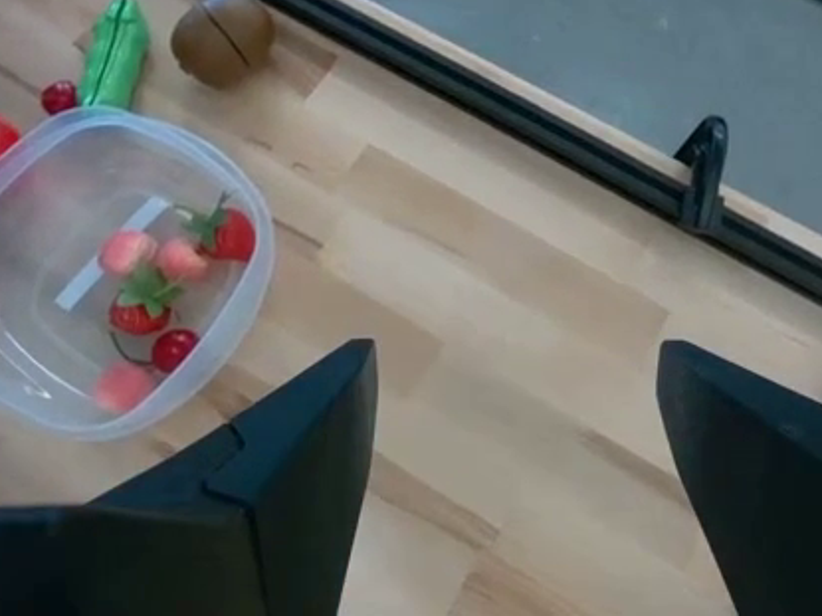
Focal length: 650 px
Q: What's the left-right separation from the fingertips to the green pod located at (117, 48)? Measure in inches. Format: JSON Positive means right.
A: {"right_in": -9.5}
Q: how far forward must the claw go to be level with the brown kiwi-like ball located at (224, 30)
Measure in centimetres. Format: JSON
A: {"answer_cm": 32.6}
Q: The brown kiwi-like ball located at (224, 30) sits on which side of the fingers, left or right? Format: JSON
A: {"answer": "left"}
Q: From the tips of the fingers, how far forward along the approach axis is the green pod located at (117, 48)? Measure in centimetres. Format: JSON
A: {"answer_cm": 33.6}
